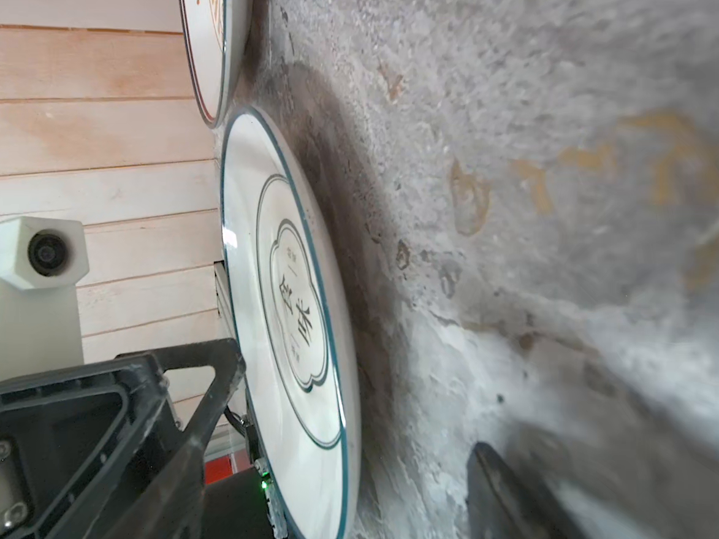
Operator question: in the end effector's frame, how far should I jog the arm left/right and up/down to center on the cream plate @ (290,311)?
left by 2.7 cm; down by 4.3 cm

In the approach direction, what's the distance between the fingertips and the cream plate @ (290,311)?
11.4 cm

